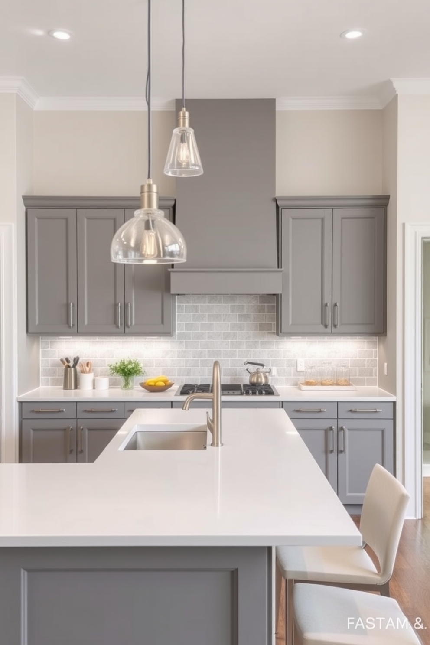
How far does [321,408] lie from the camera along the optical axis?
4309mm

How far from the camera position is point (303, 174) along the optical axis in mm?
4875

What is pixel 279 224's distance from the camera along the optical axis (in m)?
4.57

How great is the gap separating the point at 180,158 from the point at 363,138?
3.08 meters

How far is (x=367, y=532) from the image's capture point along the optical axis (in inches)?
91.6

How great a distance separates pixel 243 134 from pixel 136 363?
6.86 feet

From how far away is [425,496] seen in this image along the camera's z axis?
4836 mm

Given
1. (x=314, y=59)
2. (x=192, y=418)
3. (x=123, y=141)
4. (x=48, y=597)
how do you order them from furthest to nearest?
(x=123, y=141), (x=314, y=59), (x=192, y=418), (x=48, y=597)

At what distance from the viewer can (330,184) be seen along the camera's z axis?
486 centimetres

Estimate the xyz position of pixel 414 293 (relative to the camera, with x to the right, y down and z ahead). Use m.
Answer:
(1.52, -0.22, 4.32)

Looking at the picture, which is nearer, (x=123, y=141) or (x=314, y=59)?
(x=314, y=59)

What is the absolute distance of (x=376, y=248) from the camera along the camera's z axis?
4.54 meters

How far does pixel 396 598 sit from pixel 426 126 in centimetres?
332

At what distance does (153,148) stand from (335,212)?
1672 mm

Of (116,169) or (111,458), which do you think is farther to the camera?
(116,169)

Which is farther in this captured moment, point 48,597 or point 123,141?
point 123,141

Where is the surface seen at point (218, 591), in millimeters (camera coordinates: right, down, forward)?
(11, 805, 1685)

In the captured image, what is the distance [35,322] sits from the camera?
4.58 metres

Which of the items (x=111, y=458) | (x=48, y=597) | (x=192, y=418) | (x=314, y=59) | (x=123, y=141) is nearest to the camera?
(x=48, y=597)

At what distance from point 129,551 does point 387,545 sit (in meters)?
0.93

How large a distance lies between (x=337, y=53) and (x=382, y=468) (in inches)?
113

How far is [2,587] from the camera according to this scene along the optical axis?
65.2 inches

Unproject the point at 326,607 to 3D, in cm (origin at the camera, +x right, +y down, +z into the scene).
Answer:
(36, 92, 182)
